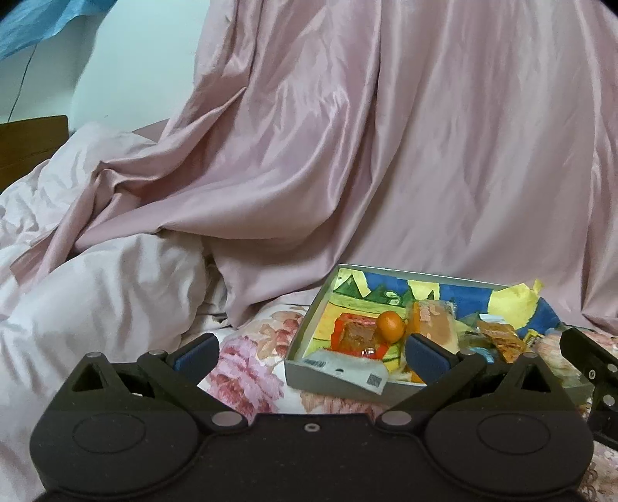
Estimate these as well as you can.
Hey, the place where the small orange fruit at (391, 326) is: how would the white labelled wrapper at (346, 367) have to move to get there, in the camera's left/right, up/down and forward/back? (in millimeters)
=> 55 mm right, 23 mm up, 58 mm forward
What camera-frame translation would place the orange-wrapped square snack at (357, 335) exactly where the small orange fruit at (391, 326) is (left/right, up/down, forward/back)? (in millimeters)
=> 37 mm right, 7 mm up, 6 mm forward
Looking through the camera, how would the painted box at (313, 324) have to move, left/right, up/down and forward/back, to end up at the orange-wrapped square snack at (357, 335)? (in millimeters)
=> 46 mm right, 1 mm down, 51 mm back
Would you say the small orange fruit at (391, 326) is narrower than 13 mm?
=> no
